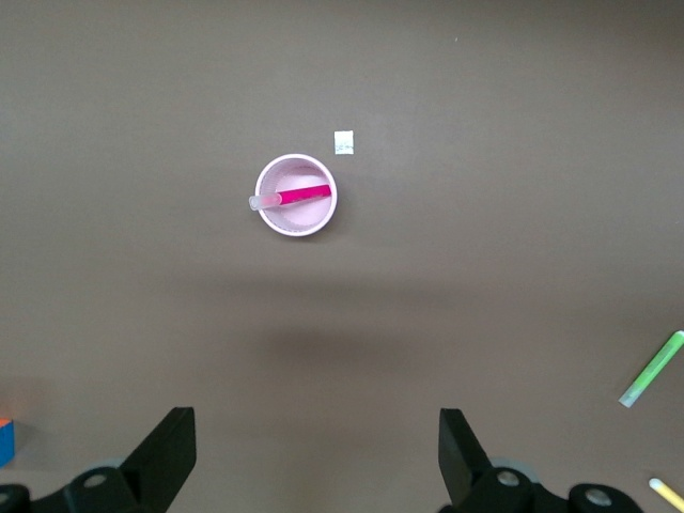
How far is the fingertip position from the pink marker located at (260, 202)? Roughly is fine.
The fingertips are 32 cm from the pink marker located at (260, 202).

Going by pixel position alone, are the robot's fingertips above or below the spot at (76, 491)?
In the photo, the robot's fingertips are above the spot at (76, 491).

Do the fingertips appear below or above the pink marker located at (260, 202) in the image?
The fingertips appear below the pink marker located at (260, 202) in the image.

